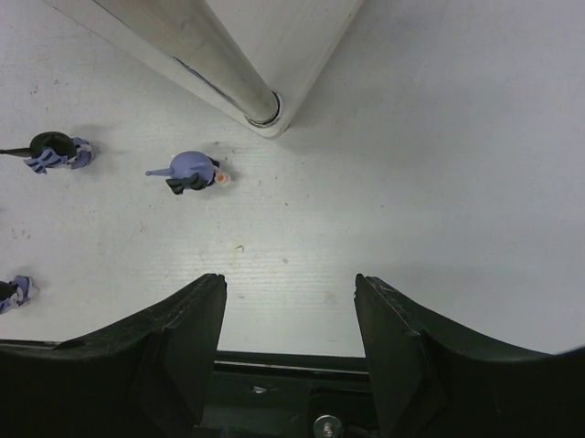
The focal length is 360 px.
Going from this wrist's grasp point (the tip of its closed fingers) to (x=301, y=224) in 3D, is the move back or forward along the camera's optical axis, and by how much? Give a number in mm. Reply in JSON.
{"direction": "forward", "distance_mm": 188}

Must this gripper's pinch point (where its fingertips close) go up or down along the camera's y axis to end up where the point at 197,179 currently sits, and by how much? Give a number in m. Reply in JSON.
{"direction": "up", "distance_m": 0.050}

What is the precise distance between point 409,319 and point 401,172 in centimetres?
25.0

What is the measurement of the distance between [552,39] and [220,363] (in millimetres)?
419

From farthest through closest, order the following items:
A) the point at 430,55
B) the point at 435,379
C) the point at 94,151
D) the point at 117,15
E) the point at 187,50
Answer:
the point at 94,151 > the point at 430,55 > the point at 187,50 > the point at 117,15 > the point at 435,379

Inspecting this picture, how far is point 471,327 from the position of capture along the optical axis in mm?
327

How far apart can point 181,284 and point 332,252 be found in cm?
15.3

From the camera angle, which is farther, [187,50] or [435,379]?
[187,50]

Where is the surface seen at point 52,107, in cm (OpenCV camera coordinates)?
(-24.0, -11.2, 35.9)

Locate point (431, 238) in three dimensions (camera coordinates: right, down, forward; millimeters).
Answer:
(127, 19, 324)

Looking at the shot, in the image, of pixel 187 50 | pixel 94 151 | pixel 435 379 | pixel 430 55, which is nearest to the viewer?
pixel 435 379

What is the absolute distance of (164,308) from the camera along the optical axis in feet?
0.320

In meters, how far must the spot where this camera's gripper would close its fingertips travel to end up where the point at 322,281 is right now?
0.198

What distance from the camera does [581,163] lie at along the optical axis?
302 mm

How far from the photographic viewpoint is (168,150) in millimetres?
348

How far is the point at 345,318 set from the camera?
341 millimetres

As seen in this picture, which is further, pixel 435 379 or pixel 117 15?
pixel 117 15

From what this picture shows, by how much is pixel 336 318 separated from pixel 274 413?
119 mm

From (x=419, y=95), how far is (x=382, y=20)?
73 mm

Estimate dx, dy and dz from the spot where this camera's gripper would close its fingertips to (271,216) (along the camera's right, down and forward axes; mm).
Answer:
(-15, -20, 191)

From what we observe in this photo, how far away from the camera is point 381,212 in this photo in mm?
327

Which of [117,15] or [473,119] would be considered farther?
[473,119]

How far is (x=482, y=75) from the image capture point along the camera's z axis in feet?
1.002

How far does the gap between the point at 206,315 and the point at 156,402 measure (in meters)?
0.042

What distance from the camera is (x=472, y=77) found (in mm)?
307

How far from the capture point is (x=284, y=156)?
33.4 centimetres

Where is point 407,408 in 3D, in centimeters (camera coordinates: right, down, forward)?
(2.7, 4.5, 8.4)
